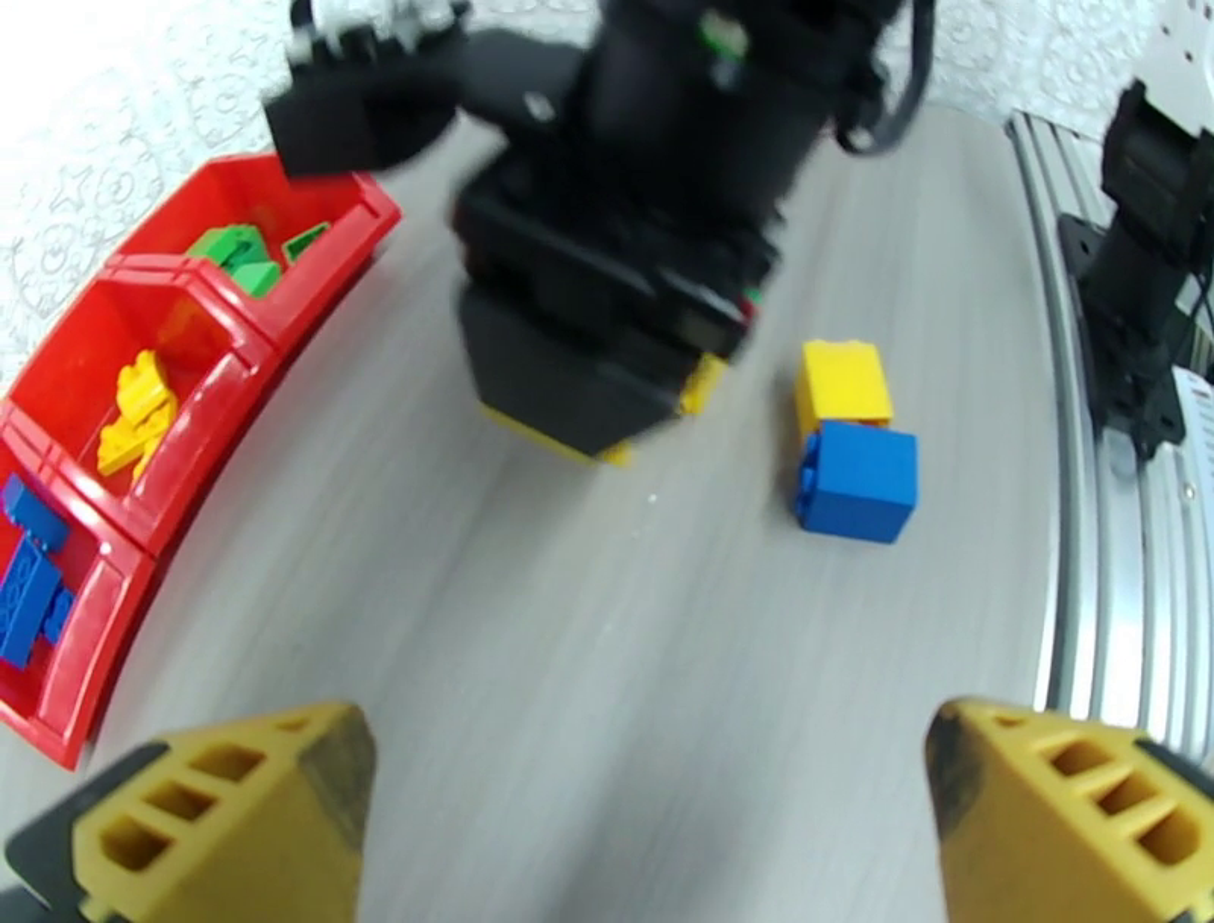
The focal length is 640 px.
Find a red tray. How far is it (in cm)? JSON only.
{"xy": [234, 190], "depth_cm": 35.3}
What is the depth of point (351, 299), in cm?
34.2
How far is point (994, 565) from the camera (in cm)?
22.5
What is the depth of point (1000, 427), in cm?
26.4
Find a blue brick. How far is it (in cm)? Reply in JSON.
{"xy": [858, 492], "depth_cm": 21.4}
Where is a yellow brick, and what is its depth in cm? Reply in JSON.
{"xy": [841, 383], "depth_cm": 24.1}
